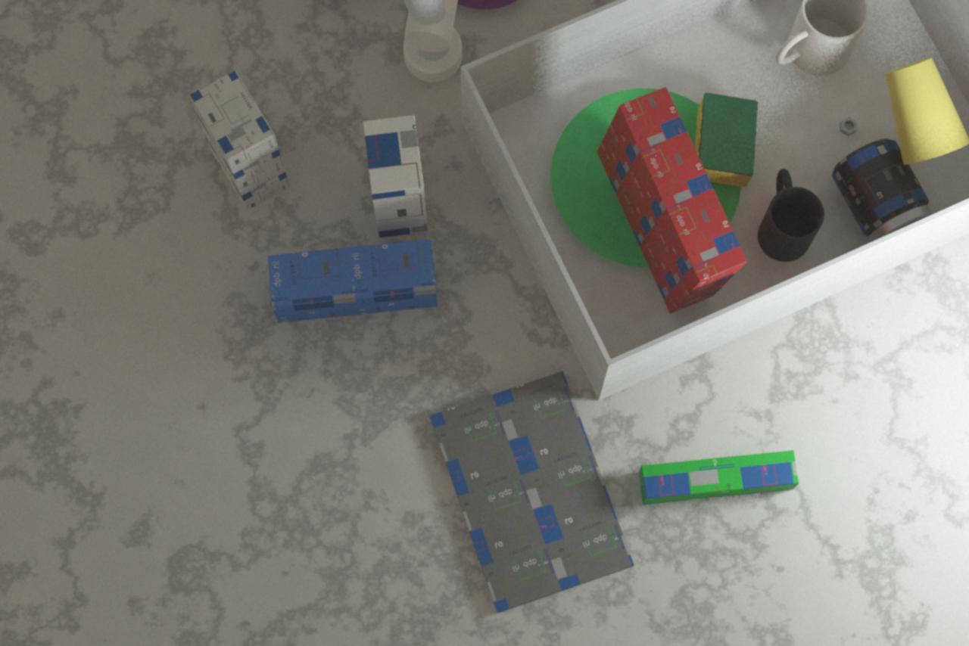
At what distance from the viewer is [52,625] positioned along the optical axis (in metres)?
2.083

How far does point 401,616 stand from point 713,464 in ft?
1.339

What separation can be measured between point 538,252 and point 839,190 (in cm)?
40.3

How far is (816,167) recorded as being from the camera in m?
2.237

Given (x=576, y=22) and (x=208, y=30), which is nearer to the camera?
(x=576, y=22)

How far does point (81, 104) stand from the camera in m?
2.261

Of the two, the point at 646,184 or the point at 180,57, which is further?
the point at 180,57

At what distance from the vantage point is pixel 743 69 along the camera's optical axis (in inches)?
89.48

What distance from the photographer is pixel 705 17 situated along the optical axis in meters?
2.279

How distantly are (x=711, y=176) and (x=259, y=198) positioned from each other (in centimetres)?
56.0

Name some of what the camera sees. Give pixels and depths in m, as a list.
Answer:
- mug (789, 221): 2.213 m

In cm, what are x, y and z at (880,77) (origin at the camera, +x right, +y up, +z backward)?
(50.5, 31.4, -227.0)

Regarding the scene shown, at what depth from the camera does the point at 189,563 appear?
210.3 cm

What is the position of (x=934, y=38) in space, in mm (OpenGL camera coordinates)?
(575, 364, -2274)

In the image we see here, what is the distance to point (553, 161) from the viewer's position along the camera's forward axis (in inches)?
87.43

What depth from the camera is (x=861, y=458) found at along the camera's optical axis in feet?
7.018

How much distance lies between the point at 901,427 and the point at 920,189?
28.9cm
